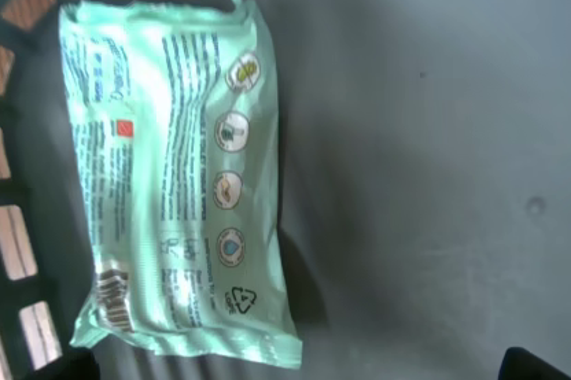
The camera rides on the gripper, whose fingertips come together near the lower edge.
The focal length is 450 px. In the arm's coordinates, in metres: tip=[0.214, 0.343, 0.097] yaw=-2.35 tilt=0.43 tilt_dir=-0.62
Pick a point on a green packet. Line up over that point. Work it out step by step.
Green packet: pixel (170, 65)
Where the gripper would land: (301, 299)
Error right in the image ≈ -0.040 m
Error up in the image ≈ 0.079 m
Image right, in the arm's axes = (cos(yaw), sin(yaw)) = (cos(-2.35), sin(-2.35)) = (-0.703, -0.711)
Image up, in the arm's axes = (-sin(yaw), cos(yaw)) = (0.711, -0.703)
Move = error right × image right + error up × image up = -0.040 × (-0.703, -0.711) + 0.079 × (0.711, -0.703) = (0.084, -0.027) m
New position = tip + move = (0.214, 0.343) + (0.084, -0.027) = (0.298, 0.316) m
Distance to move = √(0.084² + (-0.027)²) = 0.088 m
Lined up already (within 0.02 m)? 0.088 ≥ 0.02, so no
